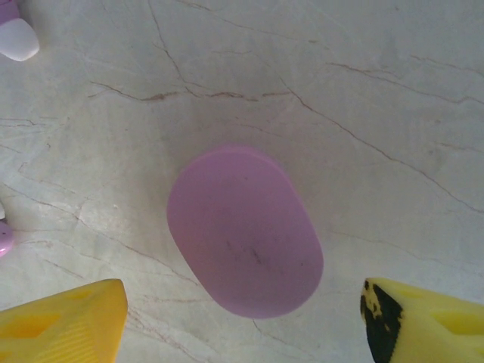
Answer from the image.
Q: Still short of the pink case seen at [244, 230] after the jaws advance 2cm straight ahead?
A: No
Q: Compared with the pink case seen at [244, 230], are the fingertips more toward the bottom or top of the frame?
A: Bottom
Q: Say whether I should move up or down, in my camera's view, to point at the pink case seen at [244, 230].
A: up
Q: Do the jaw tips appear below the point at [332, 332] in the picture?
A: No
